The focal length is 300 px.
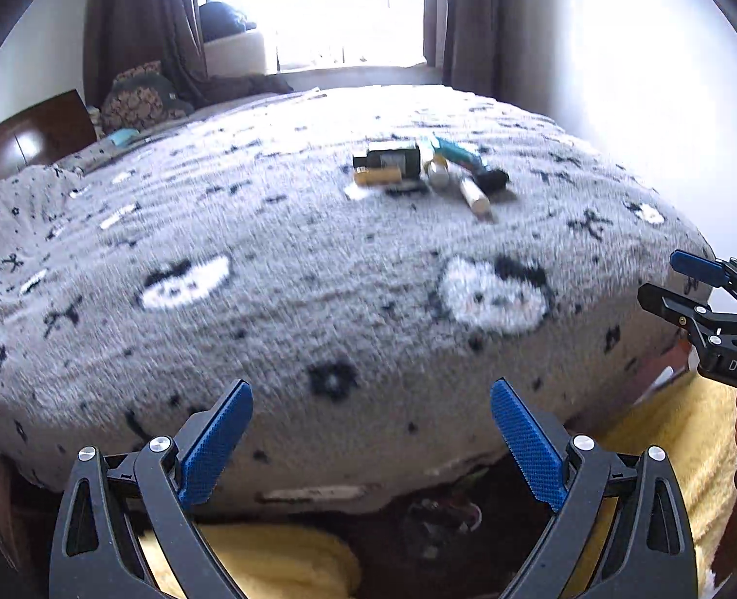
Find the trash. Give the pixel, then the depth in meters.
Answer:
(429, 172), 0.332 meters

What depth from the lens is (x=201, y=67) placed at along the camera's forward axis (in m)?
1.077

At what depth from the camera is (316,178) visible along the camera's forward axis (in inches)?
14.07

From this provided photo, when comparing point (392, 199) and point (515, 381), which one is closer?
point (515, 381)

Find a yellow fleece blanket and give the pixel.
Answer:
[276, 563]

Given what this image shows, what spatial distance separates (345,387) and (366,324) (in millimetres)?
43

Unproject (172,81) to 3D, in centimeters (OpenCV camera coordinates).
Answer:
(-108.3, -118.6, 104.0)

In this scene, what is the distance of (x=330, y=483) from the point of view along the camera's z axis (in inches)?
7.76

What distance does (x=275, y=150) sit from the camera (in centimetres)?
46.8

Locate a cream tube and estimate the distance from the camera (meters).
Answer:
(475, 196), 0.280 meters

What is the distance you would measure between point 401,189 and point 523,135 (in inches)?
17.13

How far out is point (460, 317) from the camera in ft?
0.639

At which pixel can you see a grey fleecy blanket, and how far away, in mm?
[285,257], 239 mm

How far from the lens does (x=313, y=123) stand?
0.580 m

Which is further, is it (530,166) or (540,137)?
(540,137)

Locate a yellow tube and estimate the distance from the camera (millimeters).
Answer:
[378, 177], 333 millimeters

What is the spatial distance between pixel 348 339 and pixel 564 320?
0.164 meters

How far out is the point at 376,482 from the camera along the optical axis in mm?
219

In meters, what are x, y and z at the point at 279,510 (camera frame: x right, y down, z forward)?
(-0.091, 0.212, 0.238)

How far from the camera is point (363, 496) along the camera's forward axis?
242 mm

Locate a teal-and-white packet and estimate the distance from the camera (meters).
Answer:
(453, 152), 0.326 meters

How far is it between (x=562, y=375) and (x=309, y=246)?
0.238 meters
